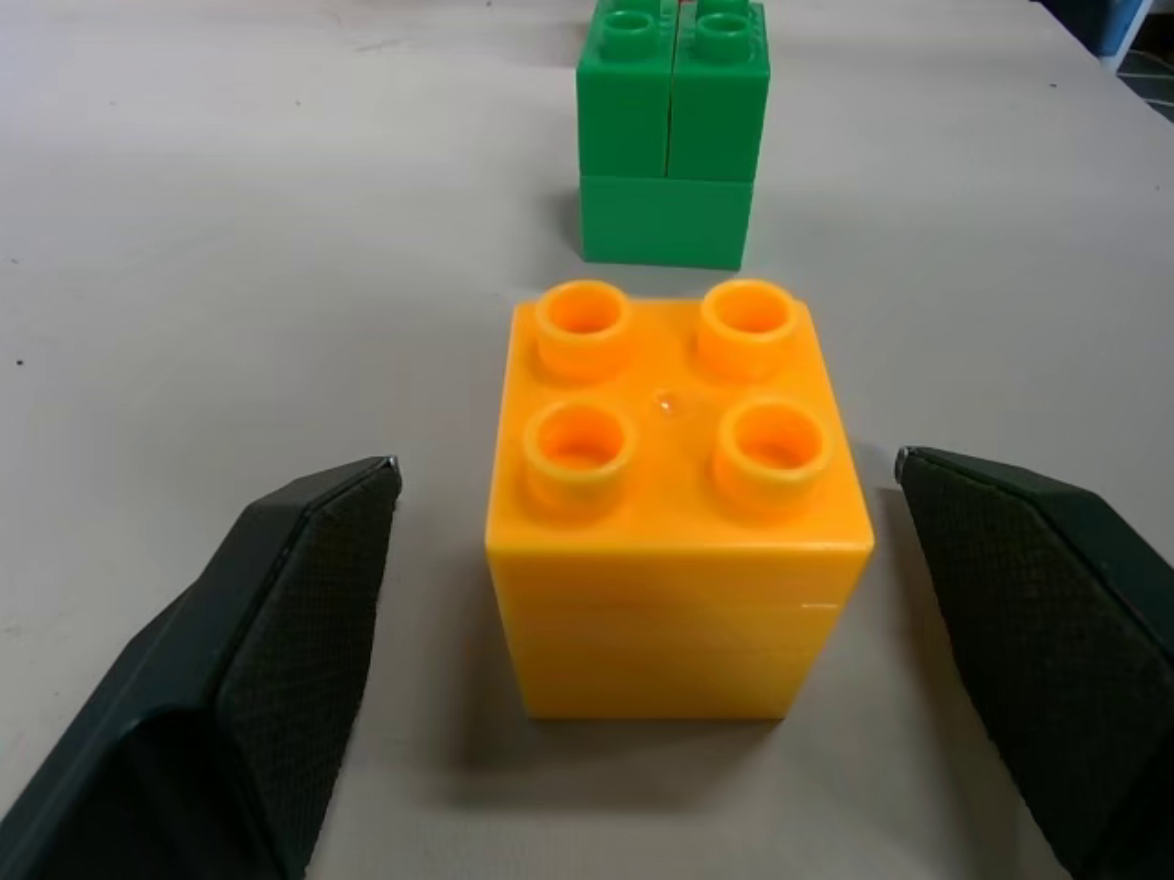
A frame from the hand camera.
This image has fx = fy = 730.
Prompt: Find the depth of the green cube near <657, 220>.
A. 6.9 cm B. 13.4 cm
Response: B. 13.4 cm

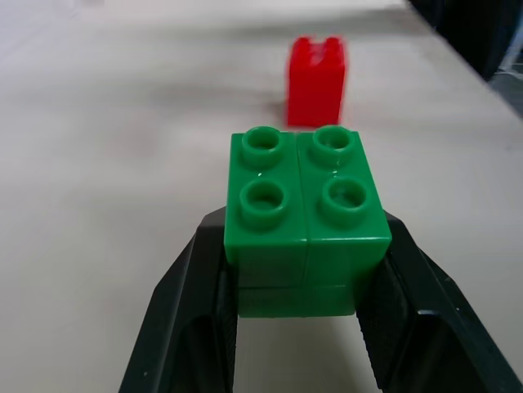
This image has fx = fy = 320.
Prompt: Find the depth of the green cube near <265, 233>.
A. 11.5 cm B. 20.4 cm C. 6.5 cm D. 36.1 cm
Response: C. 6.5 cm

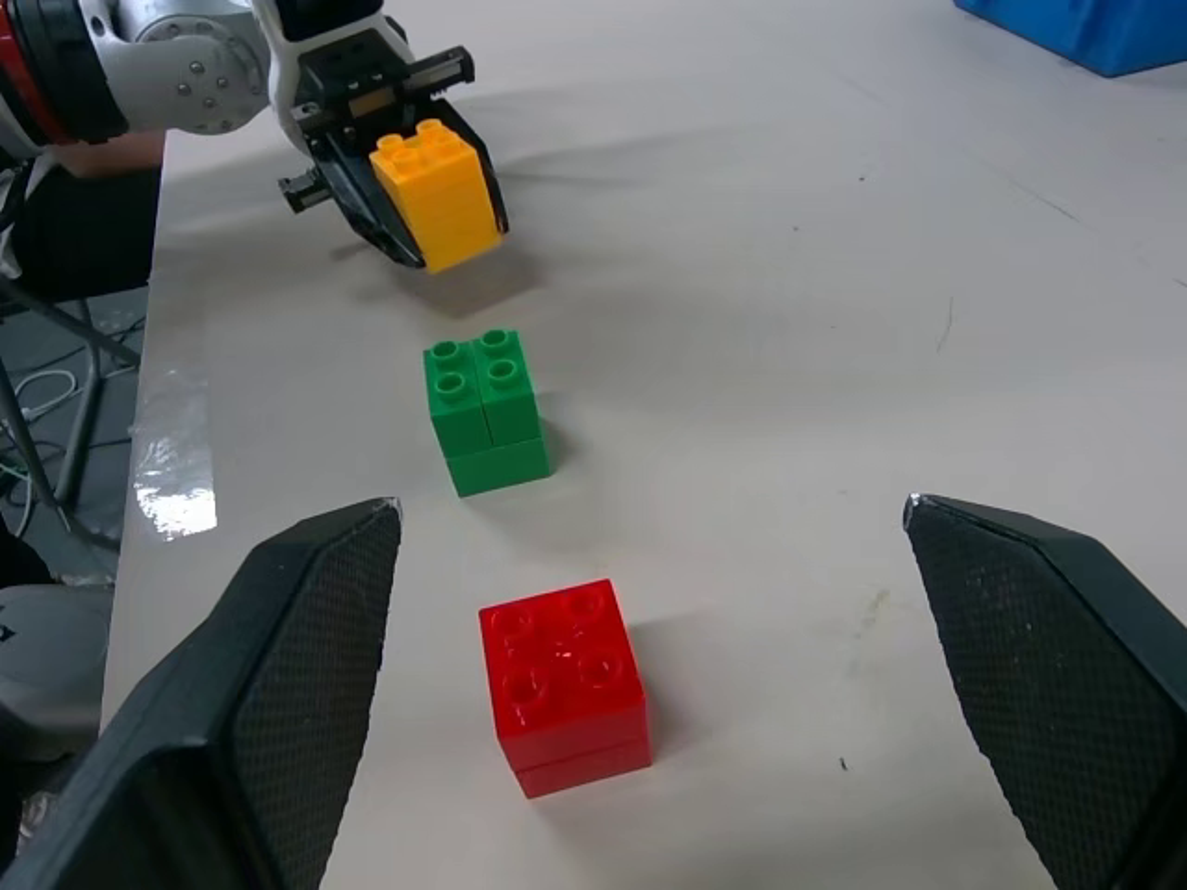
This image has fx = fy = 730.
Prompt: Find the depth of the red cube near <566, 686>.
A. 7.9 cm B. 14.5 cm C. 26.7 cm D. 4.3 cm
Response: B. 14.5 cm

